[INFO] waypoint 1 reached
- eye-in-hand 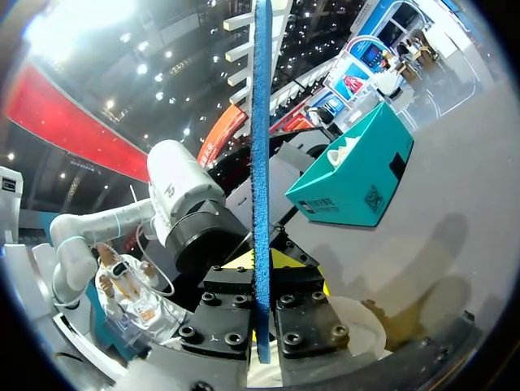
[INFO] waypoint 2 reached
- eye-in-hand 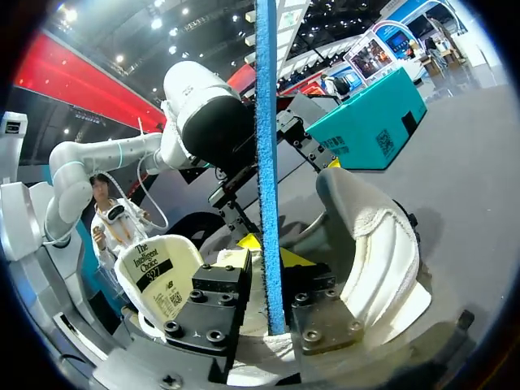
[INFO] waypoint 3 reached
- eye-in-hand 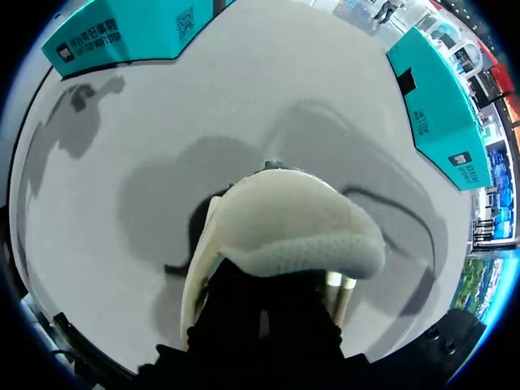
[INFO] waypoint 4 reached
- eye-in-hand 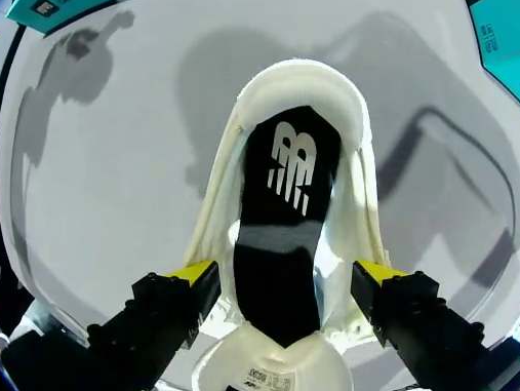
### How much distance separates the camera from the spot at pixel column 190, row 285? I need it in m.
0.08 m

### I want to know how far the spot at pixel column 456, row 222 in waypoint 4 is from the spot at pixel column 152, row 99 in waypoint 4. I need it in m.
0.36 m

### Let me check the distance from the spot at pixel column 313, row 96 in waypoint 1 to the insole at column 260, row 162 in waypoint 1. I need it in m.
8.27 m

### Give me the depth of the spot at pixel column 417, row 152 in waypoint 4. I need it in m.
0.17 m

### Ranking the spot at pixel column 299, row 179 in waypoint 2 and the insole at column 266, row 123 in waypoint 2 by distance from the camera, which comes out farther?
the spot at pixel column 299, row 179 in waypoint 2

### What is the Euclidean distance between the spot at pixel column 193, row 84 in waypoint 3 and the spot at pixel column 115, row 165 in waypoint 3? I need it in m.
0.12 m

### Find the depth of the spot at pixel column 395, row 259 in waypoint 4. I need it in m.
0.19 m

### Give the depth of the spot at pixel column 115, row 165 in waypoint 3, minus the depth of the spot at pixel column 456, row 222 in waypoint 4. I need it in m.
-0.05 m

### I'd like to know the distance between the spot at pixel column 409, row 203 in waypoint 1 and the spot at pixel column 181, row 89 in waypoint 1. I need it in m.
6.39 m

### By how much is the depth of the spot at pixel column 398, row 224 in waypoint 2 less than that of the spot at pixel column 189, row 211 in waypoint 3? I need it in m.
0.07 m

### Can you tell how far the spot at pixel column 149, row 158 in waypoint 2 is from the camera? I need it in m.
0.56 m

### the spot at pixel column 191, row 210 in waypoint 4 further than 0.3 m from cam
no

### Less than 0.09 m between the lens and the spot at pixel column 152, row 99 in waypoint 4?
no

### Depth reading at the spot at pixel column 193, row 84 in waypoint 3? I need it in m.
0.16 m

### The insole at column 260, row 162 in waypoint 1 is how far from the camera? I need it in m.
0.07 m

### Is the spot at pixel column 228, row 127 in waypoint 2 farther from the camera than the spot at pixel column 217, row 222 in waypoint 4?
yes

